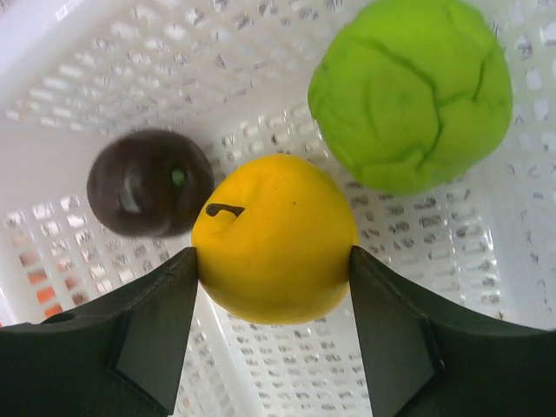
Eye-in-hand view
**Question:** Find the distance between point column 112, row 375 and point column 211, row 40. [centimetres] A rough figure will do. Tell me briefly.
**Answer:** Point column 112, row 375 and point column 211, row 40 sit about 12 centimetres from each other.

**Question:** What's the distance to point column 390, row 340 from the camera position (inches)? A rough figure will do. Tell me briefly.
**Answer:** The camera is separated from point column 390, row 340 by 4 inches.

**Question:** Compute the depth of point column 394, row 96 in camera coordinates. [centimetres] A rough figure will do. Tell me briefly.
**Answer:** Measured from the camera, point column 394, row 96 is 10 centimetres away.

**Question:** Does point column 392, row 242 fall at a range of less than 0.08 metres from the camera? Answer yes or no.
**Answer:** No

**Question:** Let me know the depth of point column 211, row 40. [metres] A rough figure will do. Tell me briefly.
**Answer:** Point column 211, row 40 appears at a camera distance of 0.13 metres.

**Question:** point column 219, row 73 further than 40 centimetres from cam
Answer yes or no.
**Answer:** No

